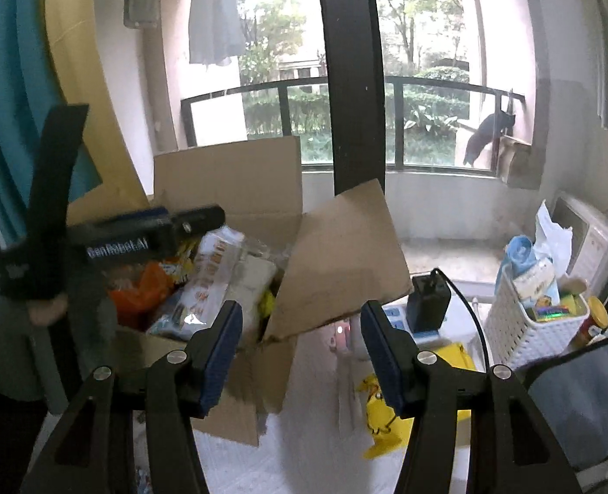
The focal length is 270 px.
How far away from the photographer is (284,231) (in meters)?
0.395

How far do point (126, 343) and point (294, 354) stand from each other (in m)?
0.198

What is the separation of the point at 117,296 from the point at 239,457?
20.8 cm

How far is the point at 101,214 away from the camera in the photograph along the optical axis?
1.108ft

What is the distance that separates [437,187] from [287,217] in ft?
5.349

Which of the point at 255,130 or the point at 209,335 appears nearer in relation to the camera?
the point at 209,335

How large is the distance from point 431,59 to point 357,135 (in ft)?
5.390

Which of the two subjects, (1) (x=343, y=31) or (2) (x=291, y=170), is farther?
(2) (x=291, y=170)

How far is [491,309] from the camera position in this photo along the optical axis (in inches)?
10.34

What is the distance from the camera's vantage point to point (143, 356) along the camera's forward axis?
0.199 metres

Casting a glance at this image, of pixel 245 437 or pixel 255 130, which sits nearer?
pixel 245 437

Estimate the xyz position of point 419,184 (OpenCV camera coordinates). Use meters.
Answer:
(0.790, -0.418, 1.685)

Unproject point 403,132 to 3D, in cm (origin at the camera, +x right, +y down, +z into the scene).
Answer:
(67.5, -76.0, 159.8)

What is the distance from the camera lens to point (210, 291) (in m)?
0.265

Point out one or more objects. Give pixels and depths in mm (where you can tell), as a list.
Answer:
- yellow packet (379,411): 193 mm
- white plastic basket (535,329)
- black power adapter (428,298): 264 mm
- white tabletop (305,450): 216 mm

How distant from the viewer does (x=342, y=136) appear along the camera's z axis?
32.3cm

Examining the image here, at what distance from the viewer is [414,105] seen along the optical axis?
4.870 feet

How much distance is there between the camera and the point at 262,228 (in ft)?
1.304
